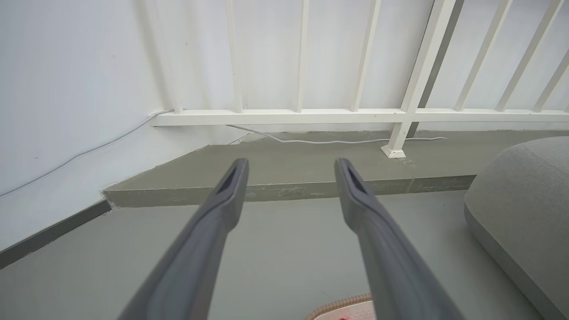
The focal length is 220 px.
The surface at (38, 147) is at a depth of 47.2 centimetres.
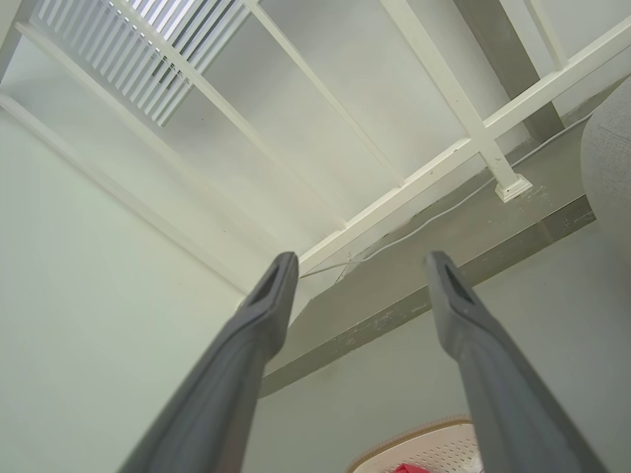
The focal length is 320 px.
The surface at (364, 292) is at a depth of 89.6 centimetres.
